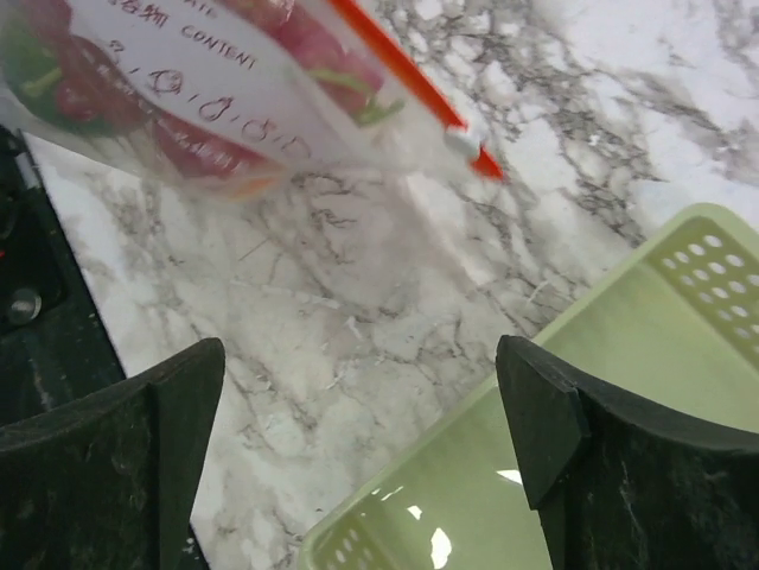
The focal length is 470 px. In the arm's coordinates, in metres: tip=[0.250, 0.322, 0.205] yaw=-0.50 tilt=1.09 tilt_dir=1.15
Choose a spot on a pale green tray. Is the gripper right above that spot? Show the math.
Pale green tray: at (665, 329)
Going straight down, the gripper lands at: (408, 367)
Error right in the picture ≈ 0.173 m
Error up in the picture ≈ 0.021 m
Picture right, in the arm's axes = (cos(yaw), sin(yaw)) = (cos(-0.50), sin(-0.50)) = (0.878, -0.479)
Picture up, in the arm's axes = (-sin(yaw), cos(yaw)) = (0.479, 0.878)
Move = error right * picture right + error up * picture up = 0.173 * (0.878, -0.479) + 0.021 * (0.479, 0.878) = (0.162, -0.064) m
New position = tip + move = (0.250, 0.322) + (0.162, -0.064) = (0.412, 0.258) m
Distance to move = sqrt(0.162^2 + (-0.064)^2) = 0.174 m
Lined up (within 0.02 m)? 0.174 >= 0.02, so no
